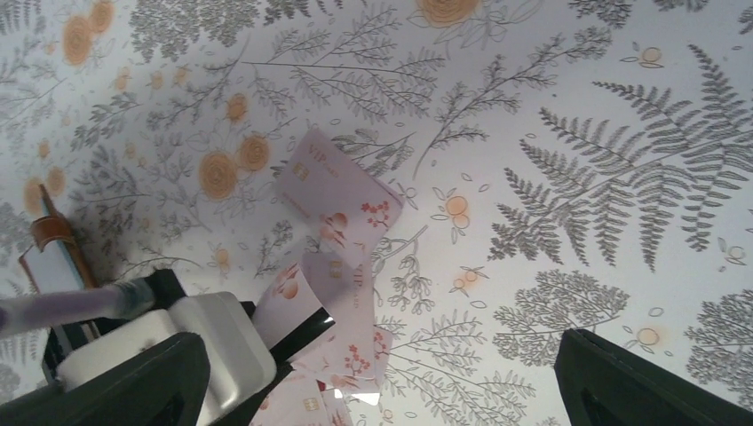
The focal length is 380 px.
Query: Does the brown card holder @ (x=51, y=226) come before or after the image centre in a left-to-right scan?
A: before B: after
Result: A
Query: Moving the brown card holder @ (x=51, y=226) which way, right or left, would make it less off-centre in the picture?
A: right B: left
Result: A
